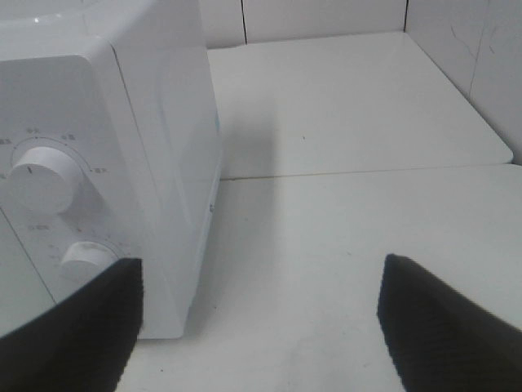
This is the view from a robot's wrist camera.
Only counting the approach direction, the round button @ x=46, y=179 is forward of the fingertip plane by 118 millimetres.
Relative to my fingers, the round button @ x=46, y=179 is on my left.
